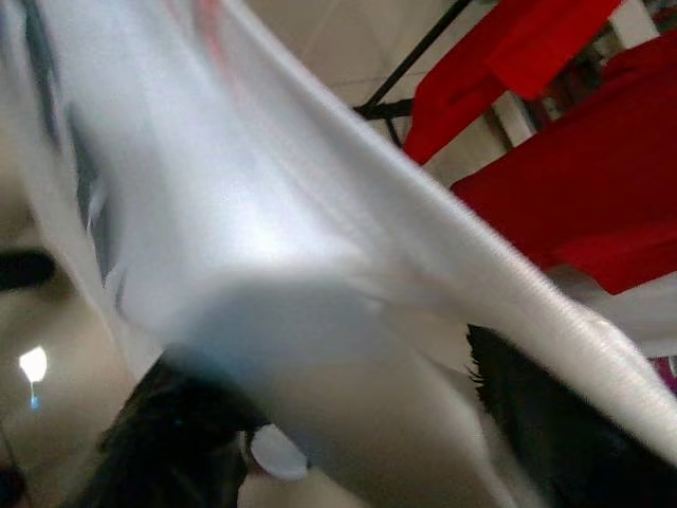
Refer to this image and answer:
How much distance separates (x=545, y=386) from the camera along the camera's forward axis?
0.068m

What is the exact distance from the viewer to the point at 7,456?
62.6cm

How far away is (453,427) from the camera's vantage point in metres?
0.080

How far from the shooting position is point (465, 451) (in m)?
0.079

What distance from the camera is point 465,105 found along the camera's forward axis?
2.379 ft

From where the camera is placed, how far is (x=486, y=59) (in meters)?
0.625

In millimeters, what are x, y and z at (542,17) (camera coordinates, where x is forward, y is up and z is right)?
(560, 312, 273)

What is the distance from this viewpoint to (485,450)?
78 mm

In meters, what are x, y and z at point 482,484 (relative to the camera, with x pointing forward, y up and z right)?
(0.078, -0.043, 0.027)

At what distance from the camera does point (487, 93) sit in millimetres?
686

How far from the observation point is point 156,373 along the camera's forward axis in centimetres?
6.6
